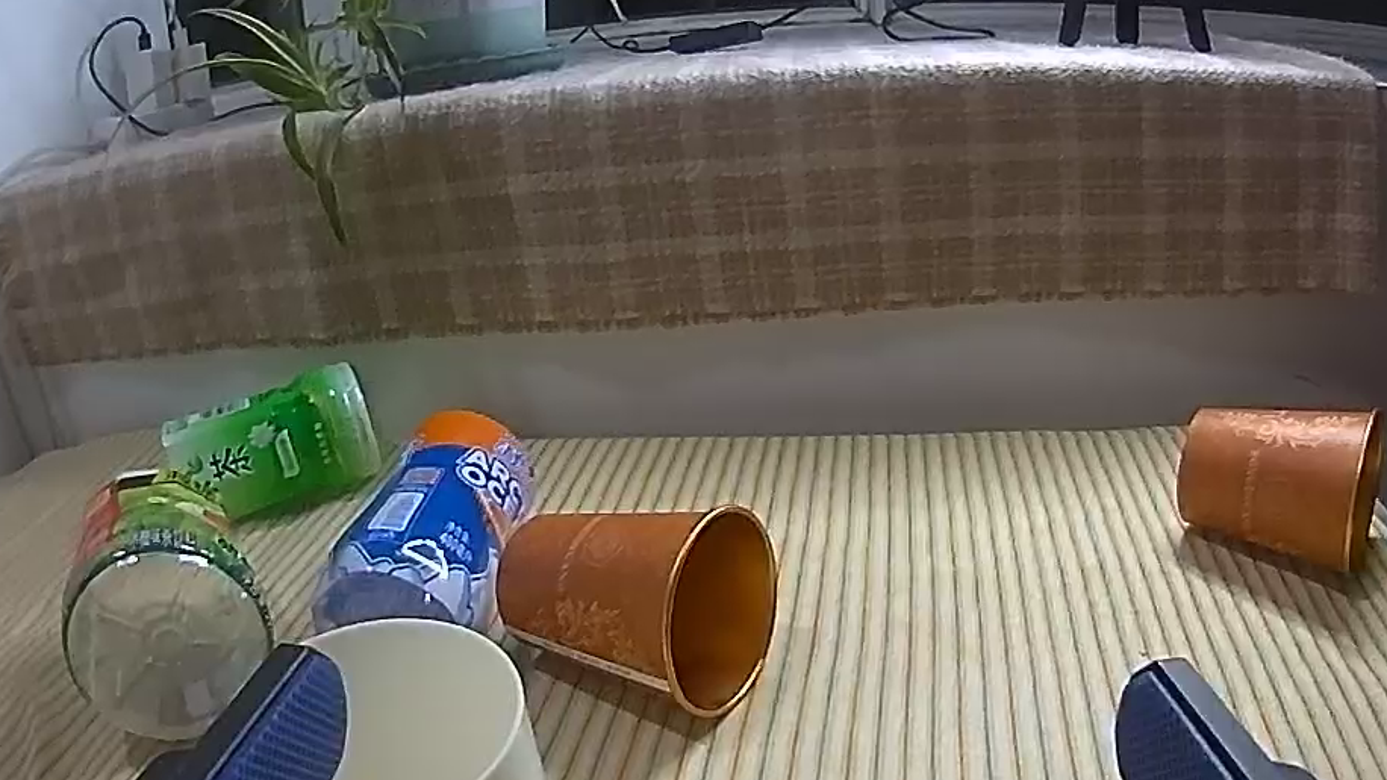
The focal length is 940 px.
estimated width of the orange cup at column 653, row 595 (mm)	59
the orange cup at column 653, row 595 long side (mm)	100
